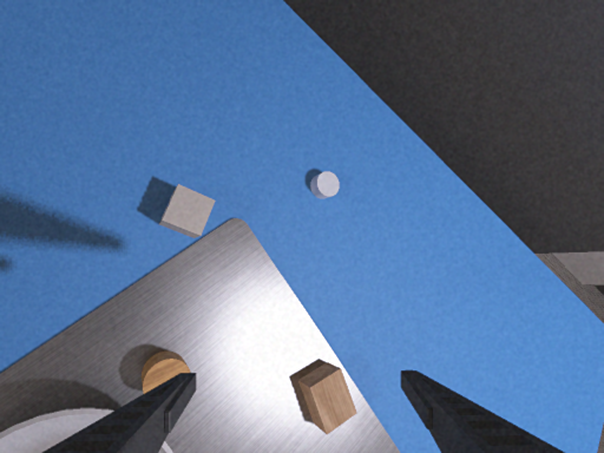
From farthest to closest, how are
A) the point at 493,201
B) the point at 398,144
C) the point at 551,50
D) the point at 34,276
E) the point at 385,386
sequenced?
the point at 493,201 → the point at 551,50 → the point at 398,144 → the point at 385,386 → the point at 34,276

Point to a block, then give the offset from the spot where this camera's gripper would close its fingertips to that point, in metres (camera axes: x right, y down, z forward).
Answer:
[328, 396], offset (0.023, 0.082, 0.159)

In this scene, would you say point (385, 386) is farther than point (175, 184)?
Yes

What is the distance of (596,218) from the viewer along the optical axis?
61.5cm

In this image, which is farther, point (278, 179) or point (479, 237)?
point (479, 237)

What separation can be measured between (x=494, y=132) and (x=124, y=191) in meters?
0.548

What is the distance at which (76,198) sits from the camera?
256 mm

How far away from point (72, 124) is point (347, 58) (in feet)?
1.523

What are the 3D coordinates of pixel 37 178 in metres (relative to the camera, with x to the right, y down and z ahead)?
(-0.182, -0.033, 0.247)

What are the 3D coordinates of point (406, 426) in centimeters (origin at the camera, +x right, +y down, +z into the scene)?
(10.5, 20.2, 36.3)

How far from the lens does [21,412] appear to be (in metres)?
0.230

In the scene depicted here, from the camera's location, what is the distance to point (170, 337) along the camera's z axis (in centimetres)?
27.2

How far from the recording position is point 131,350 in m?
0.260

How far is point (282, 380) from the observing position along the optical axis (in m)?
0.308

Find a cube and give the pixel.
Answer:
(186, 211)

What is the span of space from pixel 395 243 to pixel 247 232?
16.4cm

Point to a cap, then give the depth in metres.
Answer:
(325, 185), 0.332 metres

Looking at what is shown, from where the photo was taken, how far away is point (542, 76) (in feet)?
1.518

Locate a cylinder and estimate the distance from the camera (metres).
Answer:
[162,369], 0.245 metres

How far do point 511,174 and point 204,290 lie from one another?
57.7 cm

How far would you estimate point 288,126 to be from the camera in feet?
1.106
